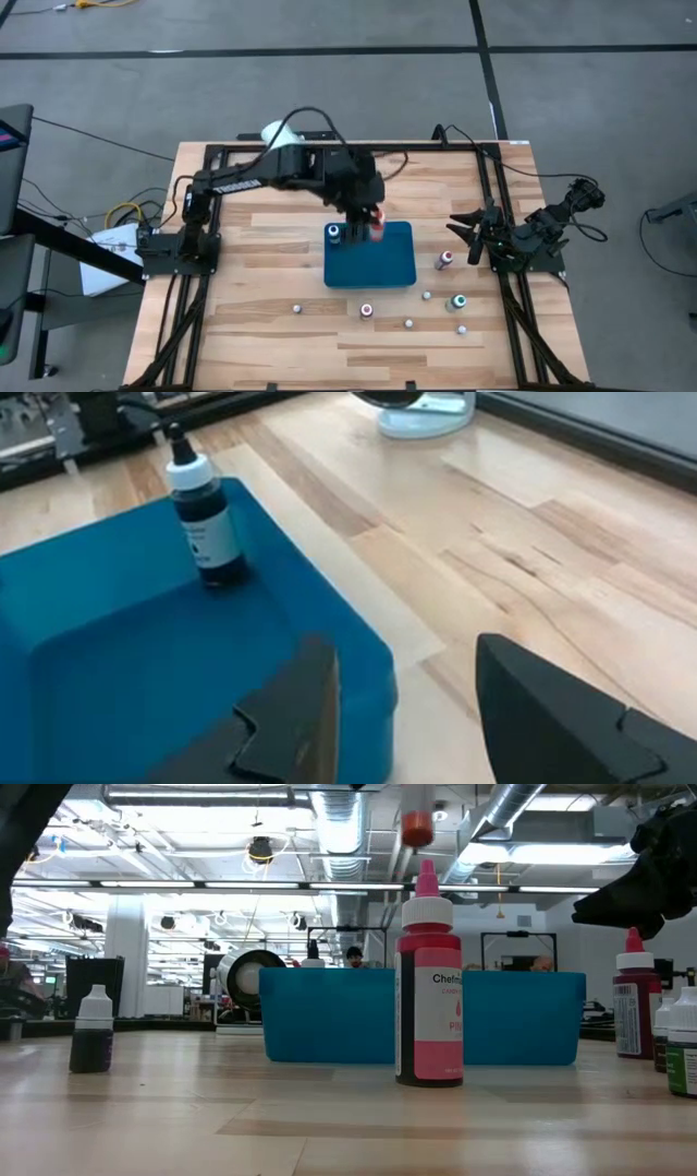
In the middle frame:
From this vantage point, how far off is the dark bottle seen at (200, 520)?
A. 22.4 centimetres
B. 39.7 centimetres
B
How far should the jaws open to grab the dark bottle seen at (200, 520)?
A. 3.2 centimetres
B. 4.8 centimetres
A
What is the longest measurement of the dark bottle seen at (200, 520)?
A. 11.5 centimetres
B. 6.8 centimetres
A
